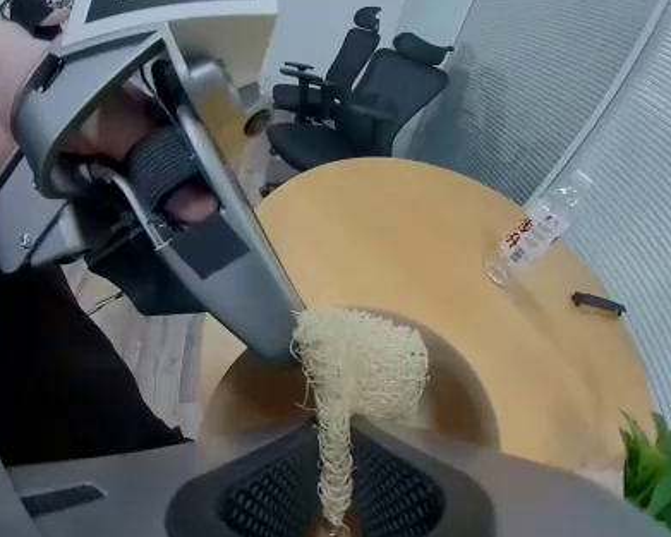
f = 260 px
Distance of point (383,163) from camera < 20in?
No
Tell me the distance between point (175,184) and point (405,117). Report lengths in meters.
It comes to 1.404m.
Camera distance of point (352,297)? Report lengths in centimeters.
Roughly 32.8cm from the viewpoint.
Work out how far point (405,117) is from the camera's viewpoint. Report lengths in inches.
I'd estimate 47.1in.
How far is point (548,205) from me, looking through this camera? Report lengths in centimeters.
I'd estimate 31.5cm.
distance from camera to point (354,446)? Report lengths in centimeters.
About 8.4cm from the camera.
